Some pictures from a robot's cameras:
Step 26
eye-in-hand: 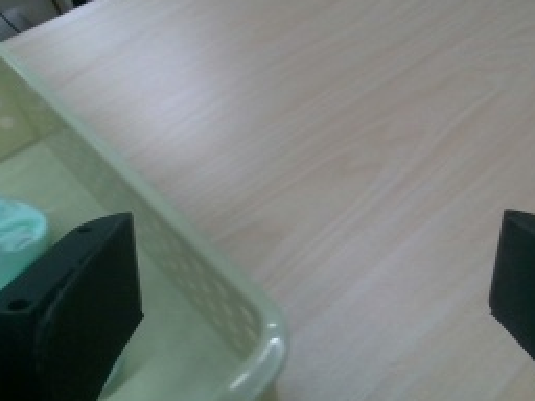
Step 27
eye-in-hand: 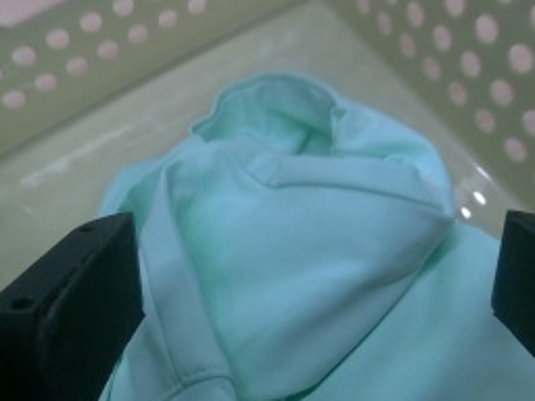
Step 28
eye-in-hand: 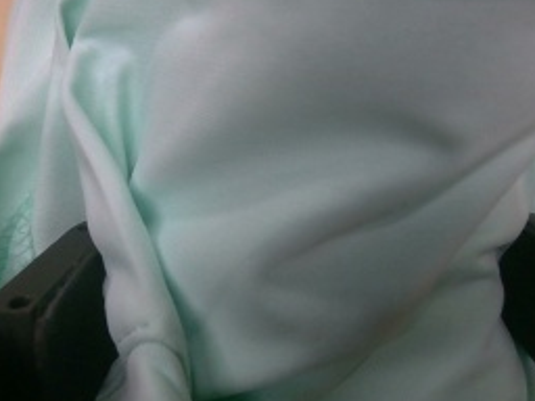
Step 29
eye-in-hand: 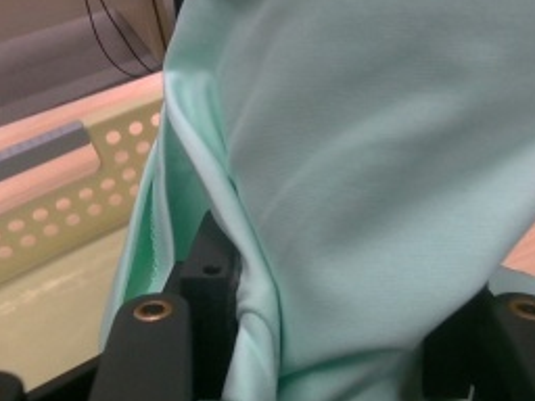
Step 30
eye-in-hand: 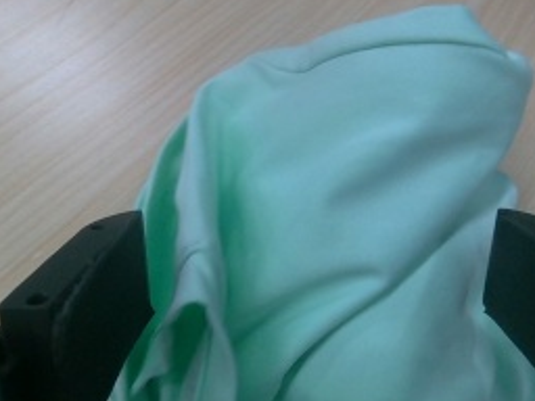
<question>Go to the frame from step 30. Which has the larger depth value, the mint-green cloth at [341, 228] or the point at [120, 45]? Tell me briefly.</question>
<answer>My answer is the point at [120, 45].</answer>
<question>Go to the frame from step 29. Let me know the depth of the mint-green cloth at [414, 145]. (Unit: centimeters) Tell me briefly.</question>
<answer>The camera is 6.8 cm from the mint-green cloth at [414, 145].</answer>
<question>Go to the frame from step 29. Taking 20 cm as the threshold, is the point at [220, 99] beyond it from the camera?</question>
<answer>No</answer>
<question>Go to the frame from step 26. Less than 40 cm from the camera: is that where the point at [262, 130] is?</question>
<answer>Yes</answer>
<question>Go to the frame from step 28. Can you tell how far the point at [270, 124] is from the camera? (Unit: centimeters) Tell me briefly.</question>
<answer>Estimated at 6.6 cm.</answer>
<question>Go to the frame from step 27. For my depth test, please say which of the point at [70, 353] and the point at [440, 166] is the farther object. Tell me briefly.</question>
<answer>It would be the point at [440, 166].</answer>
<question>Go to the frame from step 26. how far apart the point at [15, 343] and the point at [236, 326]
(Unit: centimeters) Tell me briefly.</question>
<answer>I'd say 13.0 cm.</answer>
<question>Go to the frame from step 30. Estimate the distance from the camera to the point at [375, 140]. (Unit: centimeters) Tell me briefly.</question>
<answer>Depth: 8.5 cm.</answer>
